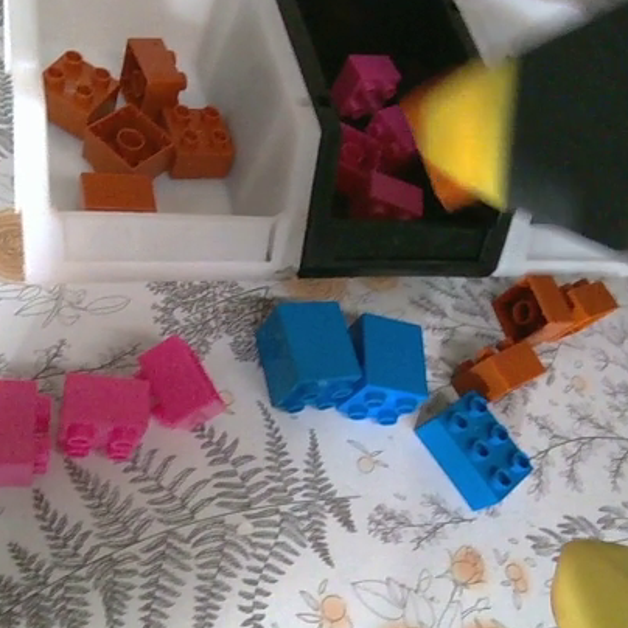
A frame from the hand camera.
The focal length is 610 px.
If the photo were rotated 90 degrees clockwise, would the blue lego @ (467, 442) appear below or above the pink lego @ (187, 398)?
Answer:
below
If the pink lego @ (187, 398) tows the blue lego @ (467, 442) behind it, which way is the pair heading in the image, right or left?
Answer:
left
To tow the black container @ (409, 22) closer to the centre of the photo, which side of it should the rope be tied to, right or left?
Answer:
left
Seen from the wrist camera, if a straight sideways move brings the gripper against the magenta brick @ (364, 87), which side of the magenta brick @ (364, 87), left or right, stays untouched?
Answer:
right
